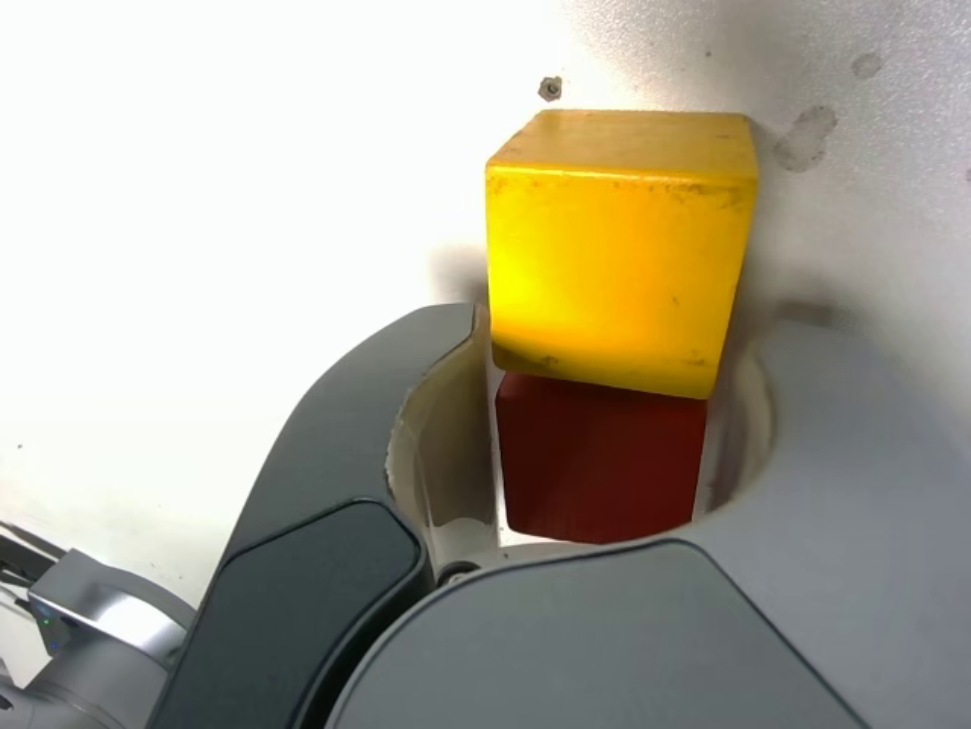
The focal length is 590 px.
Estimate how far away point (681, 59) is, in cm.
10.9
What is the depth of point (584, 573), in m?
0.059
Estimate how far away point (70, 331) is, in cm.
21.7
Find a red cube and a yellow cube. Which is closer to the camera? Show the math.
Red cube: at (603, 459), depth ~ 11.5 cm
Yellow cube: at (624, 243), depth ~ 9.3 cm
Compare the depths: 9.3 < 11.5
Answer: yellow cube
